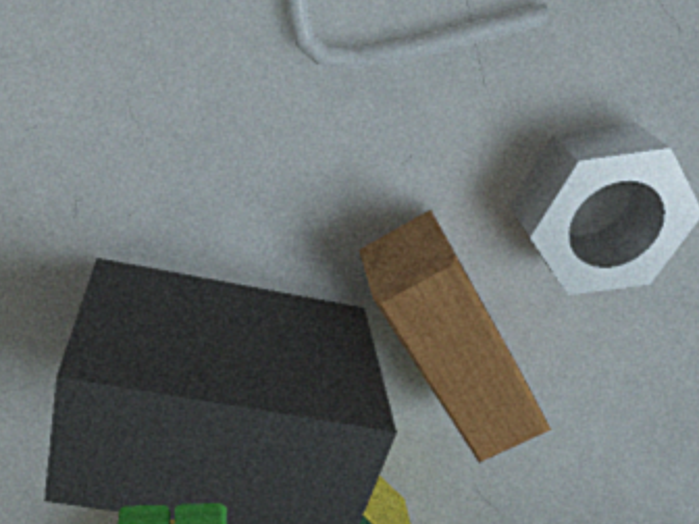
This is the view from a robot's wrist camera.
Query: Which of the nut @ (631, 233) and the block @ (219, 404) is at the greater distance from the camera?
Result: the nut
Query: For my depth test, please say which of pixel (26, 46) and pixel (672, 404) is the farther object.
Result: pixel (672, 404)
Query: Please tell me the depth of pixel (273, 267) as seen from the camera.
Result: approximately 231 mm
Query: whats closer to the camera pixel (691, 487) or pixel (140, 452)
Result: pixel (140, 452)
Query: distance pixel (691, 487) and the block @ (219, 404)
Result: approximately 198 mm
